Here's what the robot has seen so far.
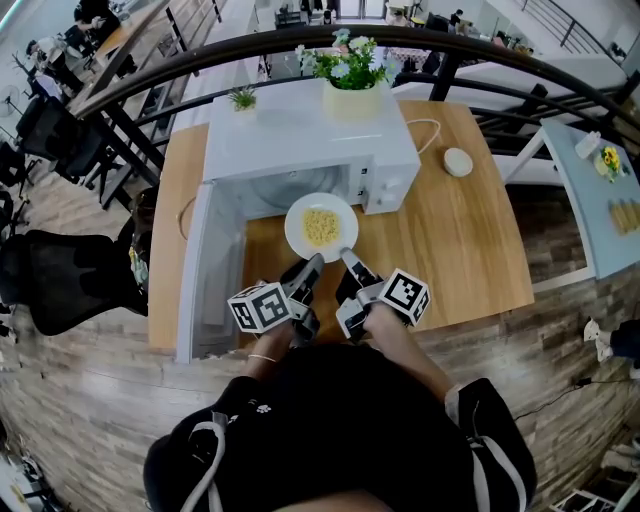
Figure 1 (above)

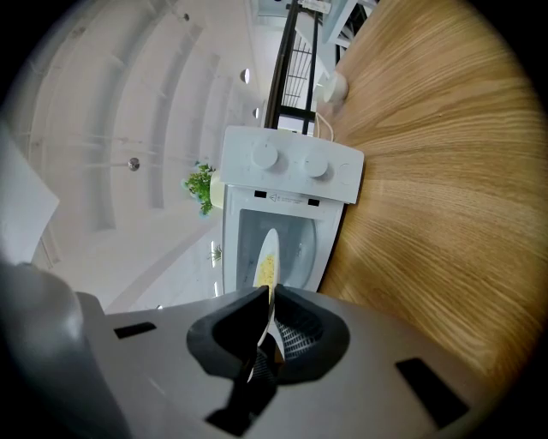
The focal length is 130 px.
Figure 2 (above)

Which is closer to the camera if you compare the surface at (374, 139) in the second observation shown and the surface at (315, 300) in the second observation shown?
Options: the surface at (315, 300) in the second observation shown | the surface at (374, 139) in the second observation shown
the surface at (315, 300) in the second observation shown
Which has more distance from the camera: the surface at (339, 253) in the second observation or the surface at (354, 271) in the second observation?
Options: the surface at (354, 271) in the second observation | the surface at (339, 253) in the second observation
the surface at (339, 253) in the second observation
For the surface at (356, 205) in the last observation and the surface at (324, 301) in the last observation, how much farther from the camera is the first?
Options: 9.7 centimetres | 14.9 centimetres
14.9 centimetres
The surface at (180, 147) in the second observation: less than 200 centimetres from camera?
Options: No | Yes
No
